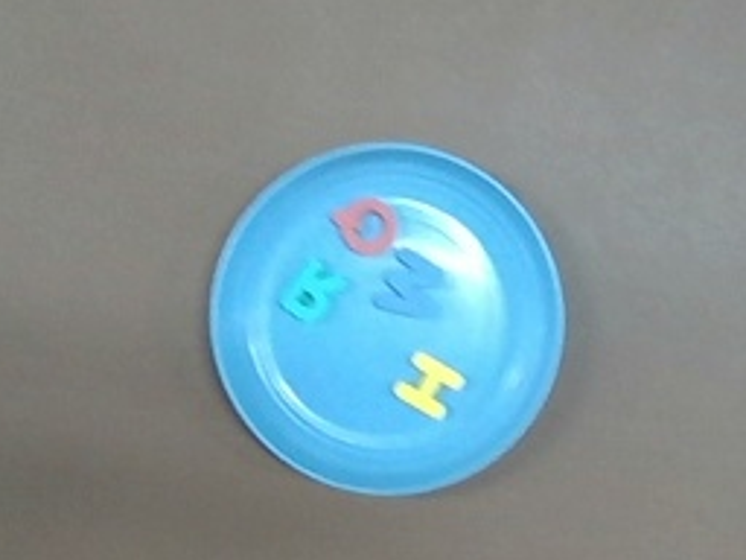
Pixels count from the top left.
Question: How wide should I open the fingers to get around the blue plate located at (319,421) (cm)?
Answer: Approximately 20.0 centimetres.

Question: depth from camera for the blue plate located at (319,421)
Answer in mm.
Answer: Approximately 654 millimetres.

